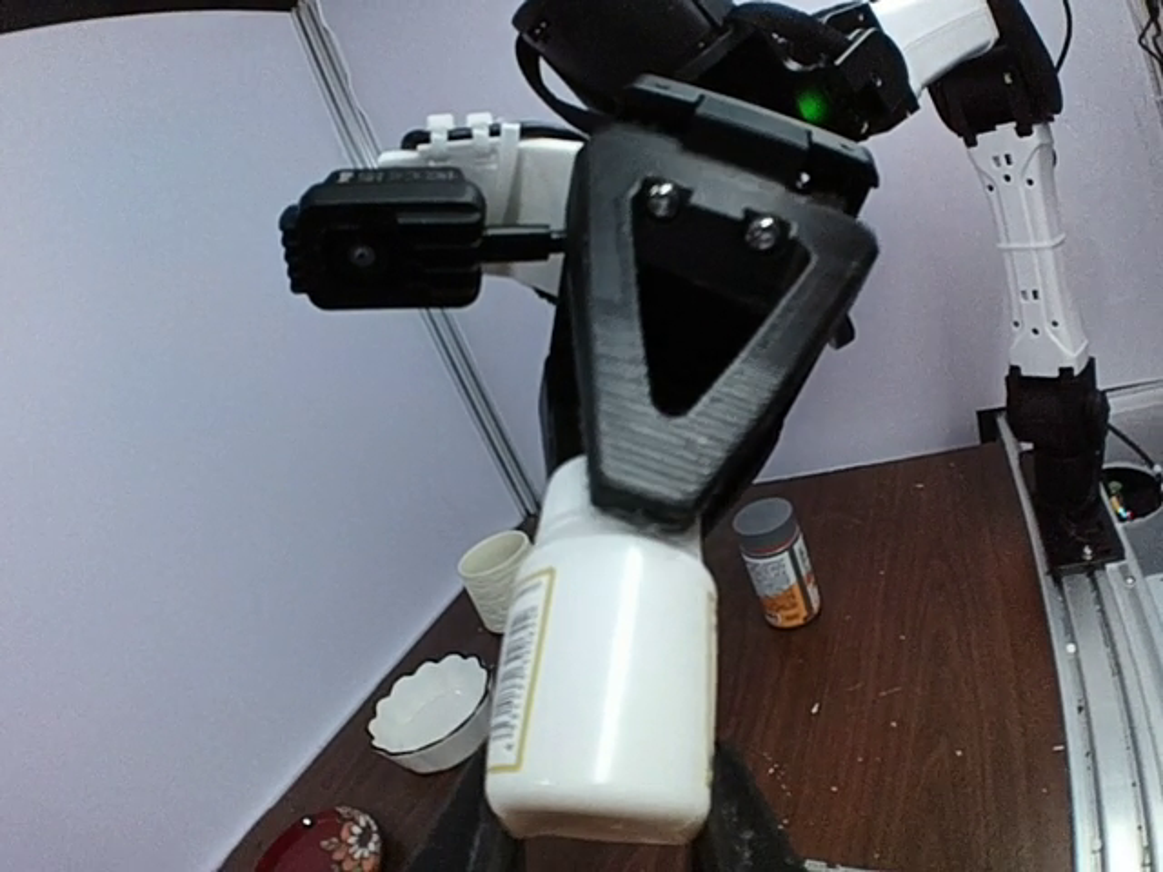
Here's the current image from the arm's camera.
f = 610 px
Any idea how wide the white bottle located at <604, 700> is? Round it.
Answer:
0.03 metres
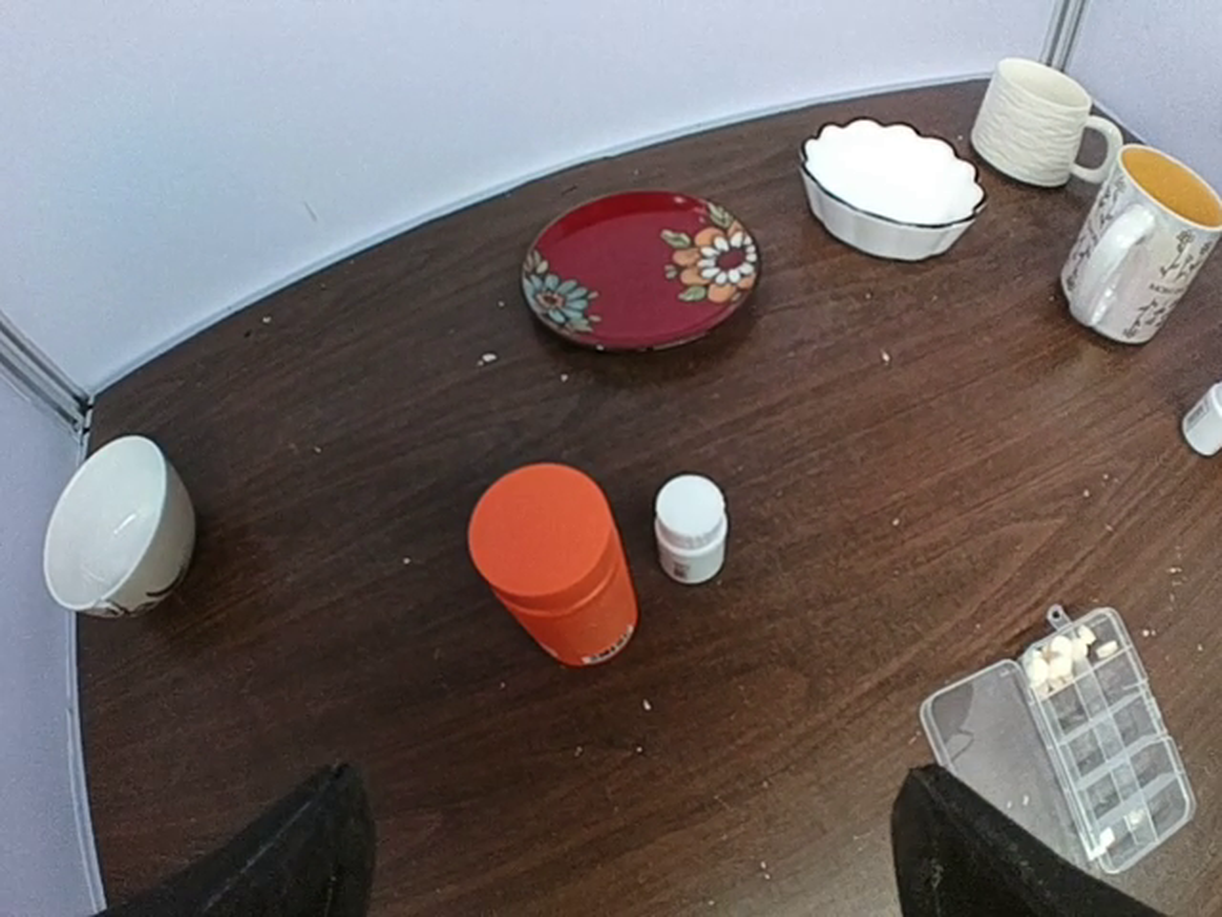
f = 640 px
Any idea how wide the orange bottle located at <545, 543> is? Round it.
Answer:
0.05 metres
